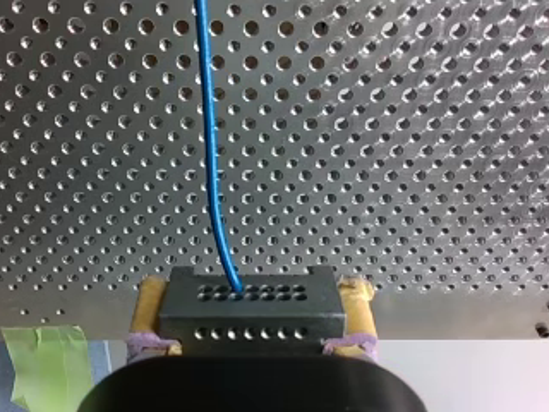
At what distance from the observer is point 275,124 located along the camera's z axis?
1.125 feet

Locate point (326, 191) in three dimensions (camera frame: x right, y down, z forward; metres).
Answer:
(0.037, -0.010, 0.373)

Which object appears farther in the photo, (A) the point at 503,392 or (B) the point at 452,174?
(A) the point at 503,392

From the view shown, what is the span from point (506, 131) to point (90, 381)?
1.319 ft

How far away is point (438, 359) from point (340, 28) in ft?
1.282

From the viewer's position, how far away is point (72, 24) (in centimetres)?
29.7

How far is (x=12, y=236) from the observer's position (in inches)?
14.86

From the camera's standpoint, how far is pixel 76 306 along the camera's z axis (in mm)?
425

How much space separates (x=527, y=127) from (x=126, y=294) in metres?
0.323

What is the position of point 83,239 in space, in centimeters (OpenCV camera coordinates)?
(-14.5, 2.5, 38.4)

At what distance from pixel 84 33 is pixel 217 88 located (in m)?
0.083

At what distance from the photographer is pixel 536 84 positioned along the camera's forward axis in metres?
0.340

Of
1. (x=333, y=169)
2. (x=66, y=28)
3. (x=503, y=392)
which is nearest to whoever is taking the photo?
(x=66, y=28)

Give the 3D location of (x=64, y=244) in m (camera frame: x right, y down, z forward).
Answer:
(-0.160, 0.029, 0.386)

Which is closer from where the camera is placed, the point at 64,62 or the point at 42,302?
the point at 64,62

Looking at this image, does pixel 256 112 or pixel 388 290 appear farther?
pixel 388 290

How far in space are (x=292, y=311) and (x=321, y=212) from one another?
273 millimetres

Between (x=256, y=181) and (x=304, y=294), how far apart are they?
0.811 feet

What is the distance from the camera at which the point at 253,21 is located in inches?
11.93

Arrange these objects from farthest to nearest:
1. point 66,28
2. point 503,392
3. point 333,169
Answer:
point 503,392
point 333,169
point 66,28

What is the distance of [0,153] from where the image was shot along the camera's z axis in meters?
0.337

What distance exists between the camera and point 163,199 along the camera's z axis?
1.216ft

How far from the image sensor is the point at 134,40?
1.004 ft
